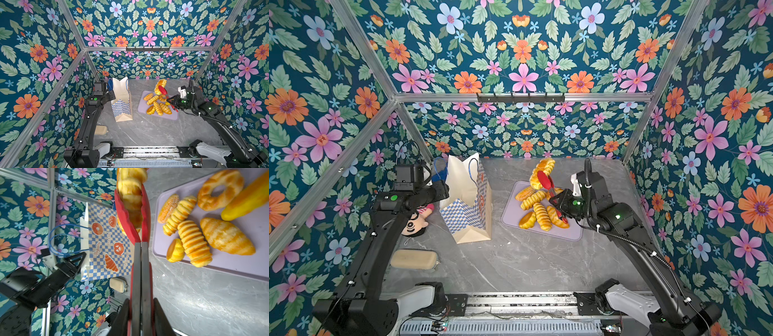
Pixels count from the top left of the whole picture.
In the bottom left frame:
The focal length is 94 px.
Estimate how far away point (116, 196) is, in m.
0.12
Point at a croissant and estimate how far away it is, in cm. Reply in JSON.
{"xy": [227, 236], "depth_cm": 23.3}
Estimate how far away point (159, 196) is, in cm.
43.3
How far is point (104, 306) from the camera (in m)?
0.76
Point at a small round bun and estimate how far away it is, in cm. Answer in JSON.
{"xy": [175, 250], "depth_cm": 31.0}
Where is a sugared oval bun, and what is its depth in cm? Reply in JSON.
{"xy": [167, 208], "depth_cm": 34.3}
